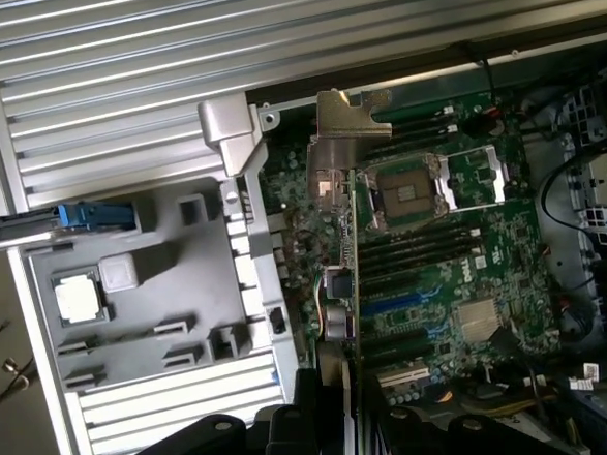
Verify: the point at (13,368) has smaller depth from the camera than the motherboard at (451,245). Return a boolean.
false

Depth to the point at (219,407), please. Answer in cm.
47.5 centimeters

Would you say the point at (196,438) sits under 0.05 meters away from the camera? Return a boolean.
false

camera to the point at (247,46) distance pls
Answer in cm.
45.7 centimeters

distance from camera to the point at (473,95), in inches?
17.6 inches

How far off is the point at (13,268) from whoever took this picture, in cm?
45.8 centimeters

